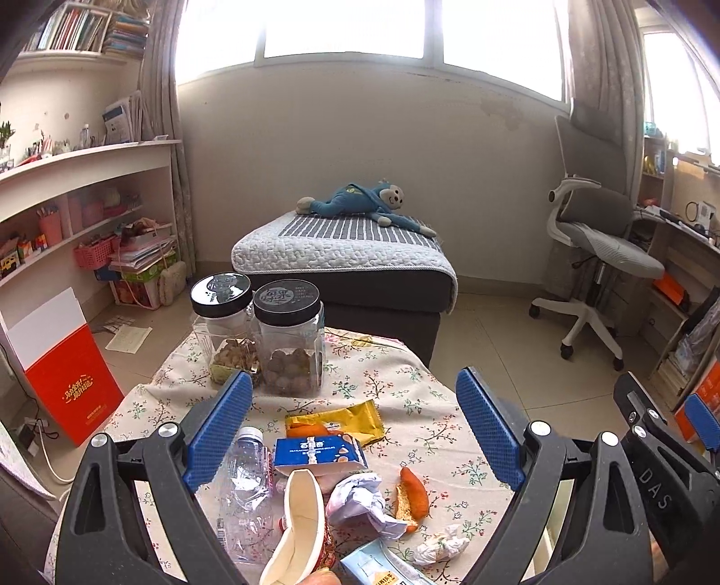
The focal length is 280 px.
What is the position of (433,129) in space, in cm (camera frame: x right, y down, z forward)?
(33.2, -71.0, 98.6)

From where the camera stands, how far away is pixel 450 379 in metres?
0.801

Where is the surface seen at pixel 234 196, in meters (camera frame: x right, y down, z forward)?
(-0.559, -0.474, 1.153)

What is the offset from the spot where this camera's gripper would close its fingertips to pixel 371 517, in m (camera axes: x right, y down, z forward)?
(0.017, 0.175, 0.073)

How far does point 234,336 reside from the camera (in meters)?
0.352

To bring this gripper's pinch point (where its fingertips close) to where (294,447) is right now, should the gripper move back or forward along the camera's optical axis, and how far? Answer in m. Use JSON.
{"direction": "forward", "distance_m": 0.158}

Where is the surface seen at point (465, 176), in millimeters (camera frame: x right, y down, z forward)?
(487, -536, 1072)

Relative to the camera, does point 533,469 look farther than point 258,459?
No

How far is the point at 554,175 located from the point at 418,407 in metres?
1.327

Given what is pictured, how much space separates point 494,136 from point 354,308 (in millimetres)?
1014

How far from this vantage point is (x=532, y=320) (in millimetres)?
1107

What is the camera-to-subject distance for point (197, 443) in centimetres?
6.6

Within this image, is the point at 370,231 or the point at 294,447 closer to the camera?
the point at 294,447

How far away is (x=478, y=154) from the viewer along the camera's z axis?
101.7 cm

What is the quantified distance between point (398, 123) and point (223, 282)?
100.9 cm

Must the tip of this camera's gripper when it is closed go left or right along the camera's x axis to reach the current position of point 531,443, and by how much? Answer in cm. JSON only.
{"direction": "right", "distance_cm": 5.4}

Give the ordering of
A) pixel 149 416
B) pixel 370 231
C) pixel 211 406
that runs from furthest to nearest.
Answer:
pixel 370 231 > pixel 149 416 > pixel 211 406

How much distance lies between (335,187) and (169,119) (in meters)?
0.871

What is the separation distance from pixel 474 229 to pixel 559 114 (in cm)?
80.6

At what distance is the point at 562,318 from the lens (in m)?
1.117

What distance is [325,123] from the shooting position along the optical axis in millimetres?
996

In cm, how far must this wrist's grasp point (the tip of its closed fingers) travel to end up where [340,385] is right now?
31.1

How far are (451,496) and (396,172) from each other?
113.8 centimetres

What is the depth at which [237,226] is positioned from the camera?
4.012 ft

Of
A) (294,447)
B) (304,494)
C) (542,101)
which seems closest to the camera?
(304,494)

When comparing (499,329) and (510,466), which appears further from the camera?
(499,329)

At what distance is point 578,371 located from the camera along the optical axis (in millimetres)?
793
